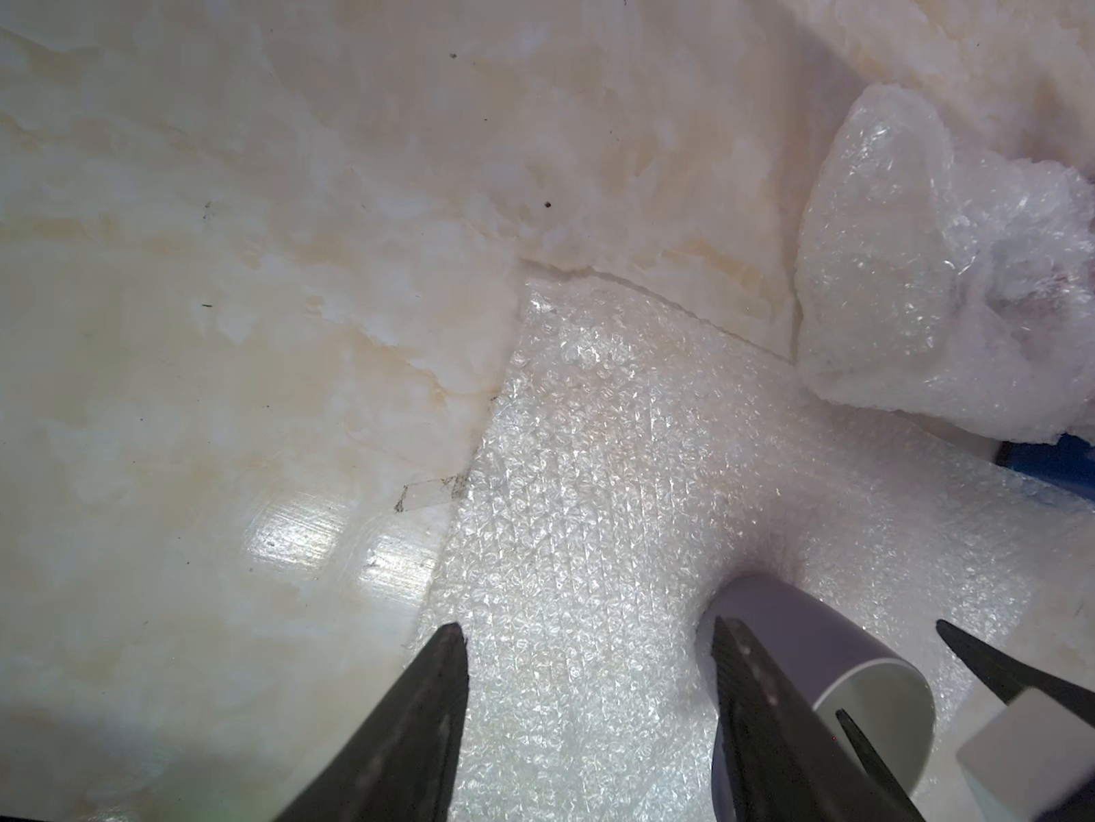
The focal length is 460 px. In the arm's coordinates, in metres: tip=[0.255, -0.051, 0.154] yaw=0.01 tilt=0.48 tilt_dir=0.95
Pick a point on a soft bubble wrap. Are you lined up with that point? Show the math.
Soft bubble wrap: pixel (1011, 318)
Going straight down, the gripper lands at: (498, 483)
Offset right in the image ≈ 0.235 m
Offset up in the image ≈ 0.075 m
Image right, in the arm's axes = (cos(yaw), sin(yaw)) = (cos(0.01), sin(0.01)) = (1.000, 0.010)
Image up, in the arm's axes = (-sin(yaw), cos(yaw)) = (-0.010, 1.000)
Move = offset right · image right + offset up · image up = 0.235 · (1.000, 0.010) + 0.075 · (-0.010, 1.000) = (0.234, 0.077) m
Target = tip + move = (0.255, -0.051) + (0.234, 0.077) = (0.489, 0.026) m
Length of the move = √(0.234² + 0.077²) = 0.246 m
Lined up (within 0.02 m)? 0.246 ≥ 0.02, so no
